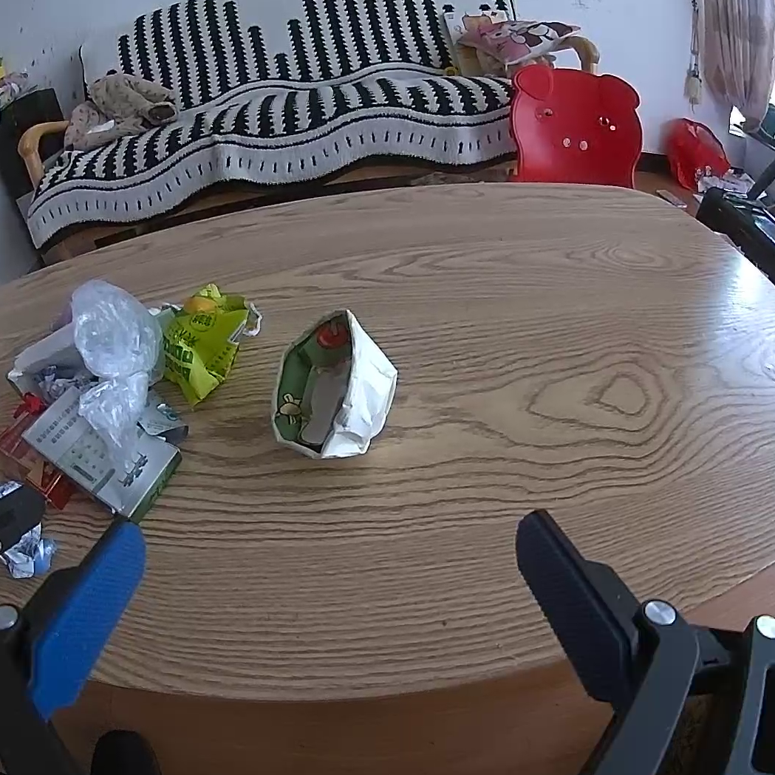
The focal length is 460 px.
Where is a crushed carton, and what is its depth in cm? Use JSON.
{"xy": [333, 387], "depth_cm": 24.4}
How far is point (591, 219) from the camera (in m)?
0.441
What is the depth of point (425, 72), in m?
1.223
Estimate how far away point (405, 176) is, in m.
1.056
